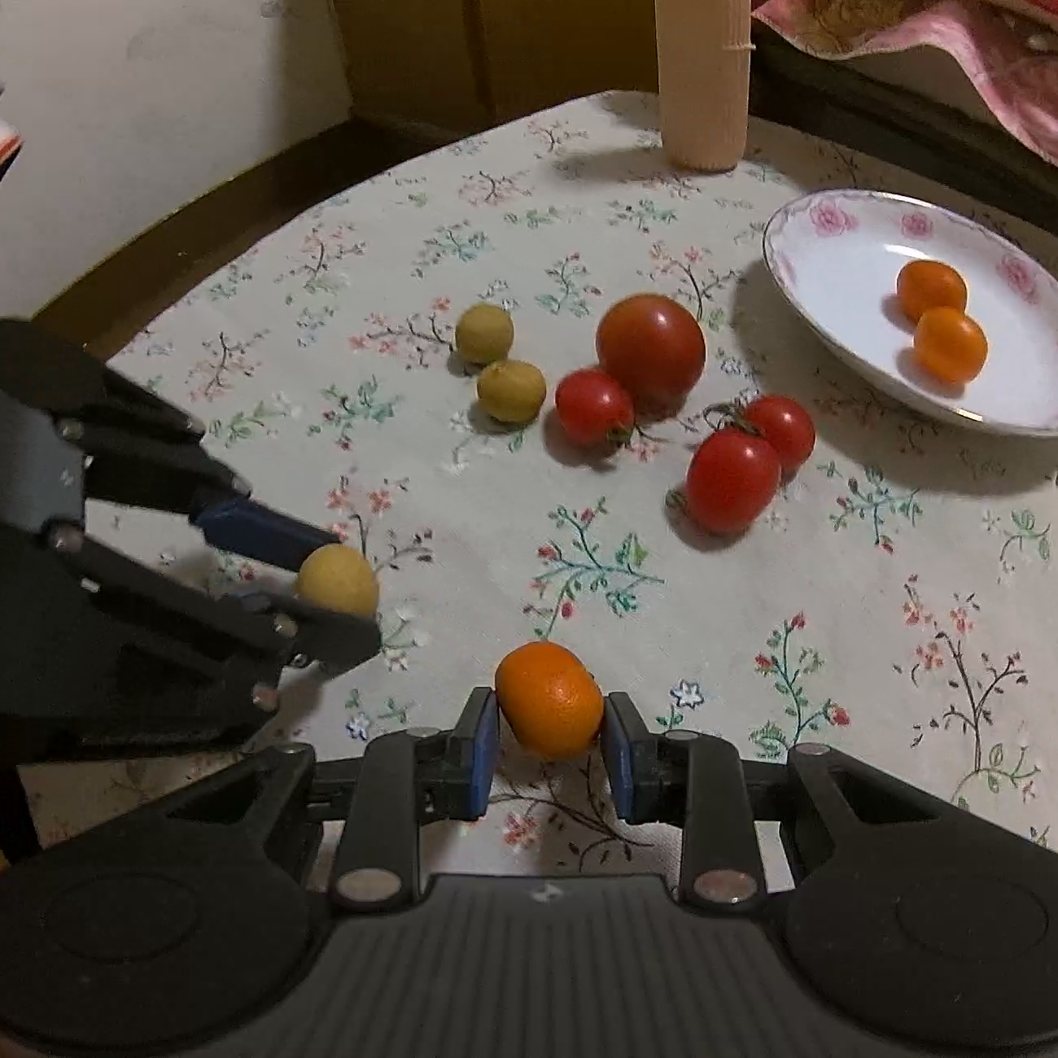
width of the orange in scene - 0.022 m.
measured depth of the orange - 0.131 m.
the plate distance from lens - 0.249 m.
